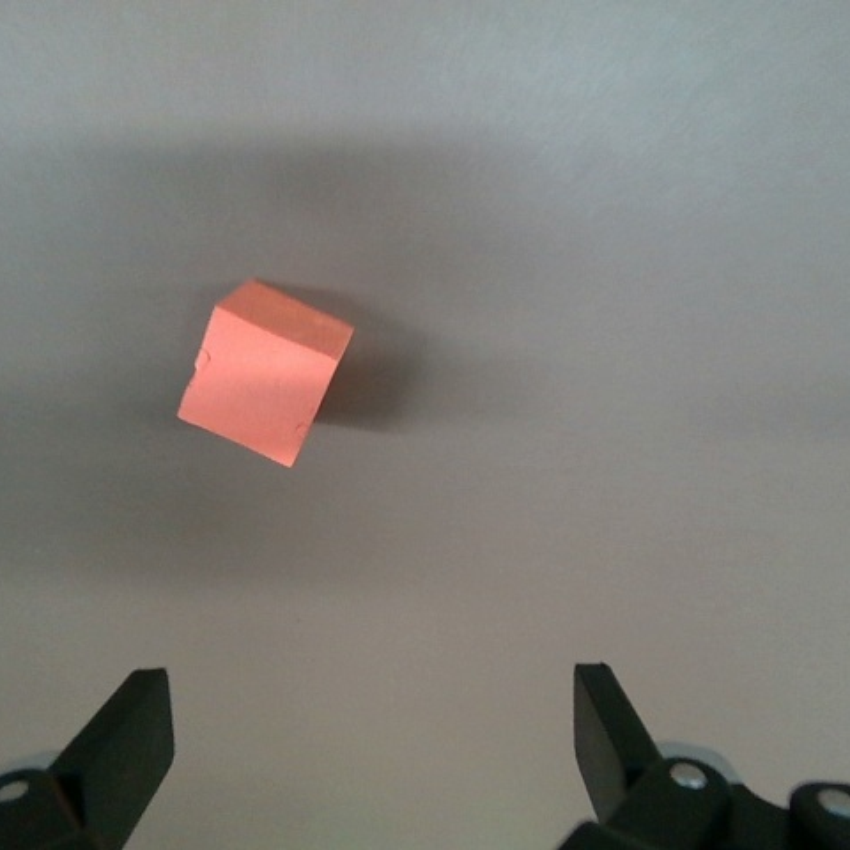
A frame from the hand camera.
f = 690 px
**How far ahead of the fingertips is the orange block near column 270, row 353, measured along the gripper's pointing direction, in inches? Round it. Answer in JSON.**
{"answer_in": 6}

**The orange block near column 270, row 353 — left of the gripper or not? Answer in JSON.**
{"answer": true}

